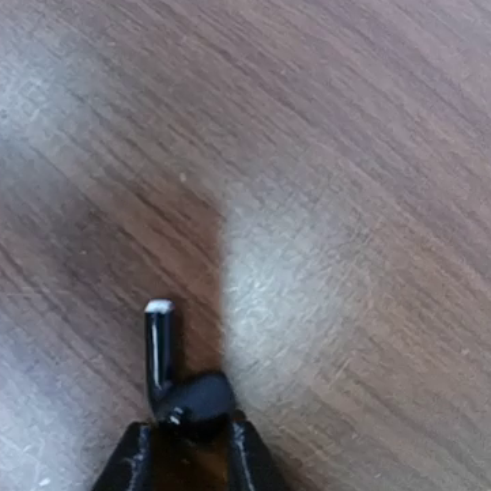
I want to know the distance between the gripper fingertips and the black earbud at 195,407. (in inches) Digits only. 0.3
